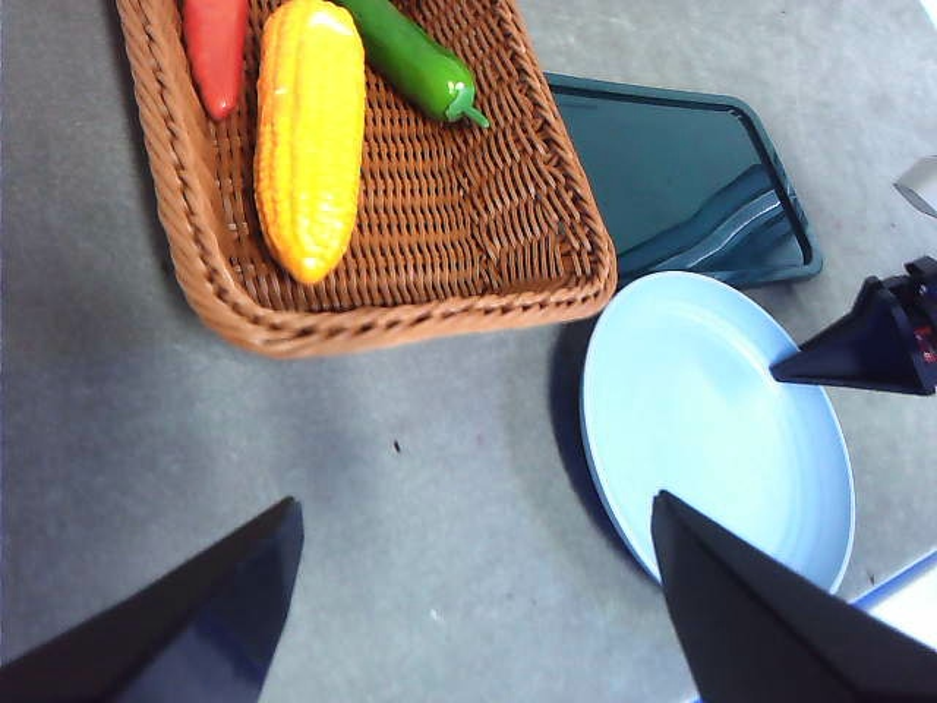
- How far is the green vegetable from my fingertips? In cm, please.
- 28.6 centimeters
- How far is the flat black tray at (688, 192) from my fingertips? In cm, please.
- 41.4 centimeters
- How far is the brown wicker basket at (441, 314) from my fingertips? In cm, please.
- 14.8 centimeters
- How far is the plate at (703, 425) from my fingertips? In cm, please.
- 30.8 centimeters
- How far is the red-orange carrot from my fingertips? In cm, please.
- 26.3 centimeters
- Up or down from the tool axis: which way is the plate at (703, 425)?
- down
